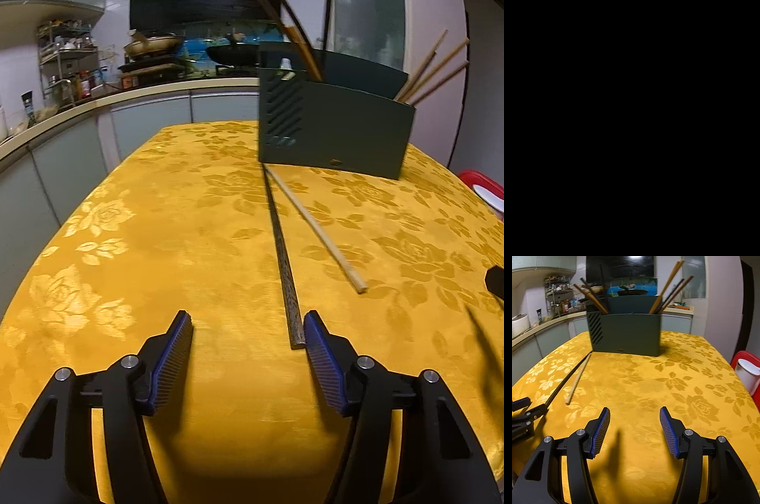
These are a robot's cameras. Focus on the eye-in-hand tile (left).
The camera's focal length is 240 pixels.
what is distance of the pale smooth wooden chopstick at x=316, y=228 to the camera about 7.4 inches
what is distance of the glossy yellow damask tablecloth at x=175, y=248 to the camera about 6.8 inches
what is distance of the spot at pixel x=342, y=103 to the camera about 9.1 inches
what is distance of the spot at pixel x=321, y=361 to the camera about 3.5 inches
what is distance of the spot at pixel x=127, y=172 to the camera about 11.4 inches
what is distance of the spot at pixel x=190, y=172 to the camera about 10.8 inches
